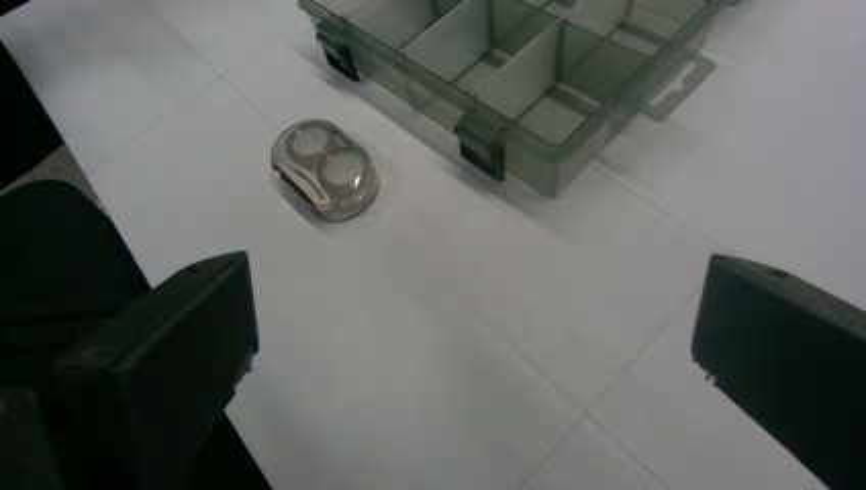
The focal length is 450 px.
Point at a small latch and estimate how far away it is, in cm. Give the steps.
Pixel: (483, 148)
Endpoints: (456, 129), (502, 160)
Size in the image = sqrt((502 - 456)^2 + (160 - 129)^2) = 55 px
Actual size: about 2.6 cm
Depth = focal length * actual size / size in the image = 450 * 2.6 / 55 = 21.3 cm
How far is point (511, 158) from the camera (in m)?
0.204
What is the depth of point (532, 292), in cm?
19.4
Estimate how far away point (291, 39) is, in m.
0.309
